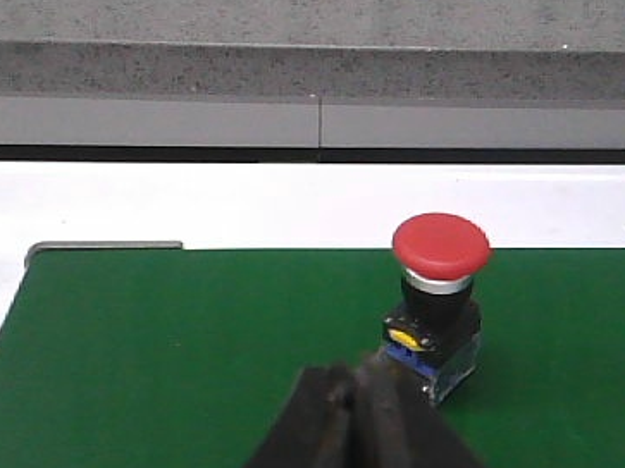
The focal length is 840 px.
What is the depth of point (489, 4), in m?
0.65
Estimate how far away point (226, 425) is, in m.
0.35
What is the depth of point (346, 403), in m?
0.11
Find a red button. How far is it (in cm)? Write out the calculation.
Position in the image: (439, 246)
Edges: (393, 246), (489, 246)
Span in pixels = 489 − 393 = 96 px
Physical span ≈ 3.7 cm
Depth = focal length × physical span / span in pixels = 840 × 3.7 / 96 = 32.4 cm
